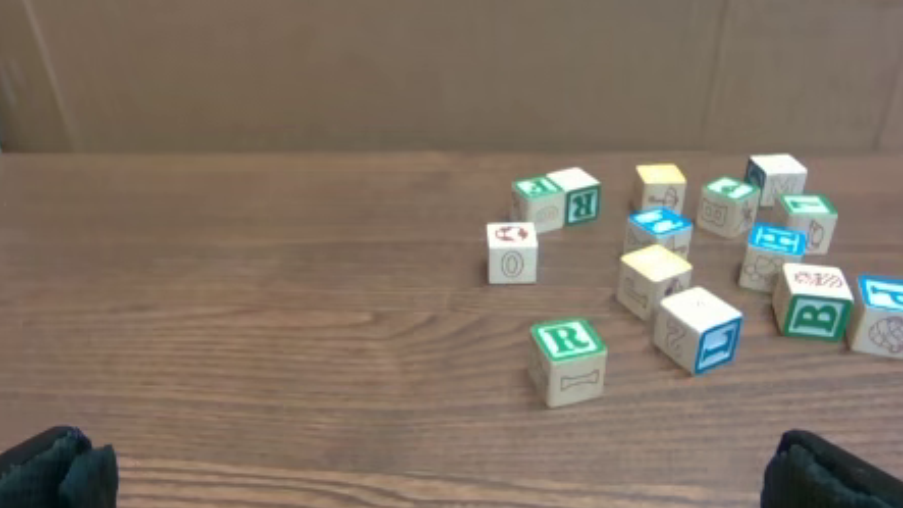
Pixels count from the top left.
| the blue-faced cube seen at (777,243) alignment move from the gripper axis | Right: 21.7 cm and down: 10.7 cm |
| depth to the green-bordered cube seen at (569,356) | 31.8 cm |
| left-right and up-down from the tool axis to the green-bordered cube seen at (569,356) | Right: 7.4 cm and down: 12.1 cm |
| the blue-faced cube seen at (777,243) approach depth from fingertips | 28.1 cm |
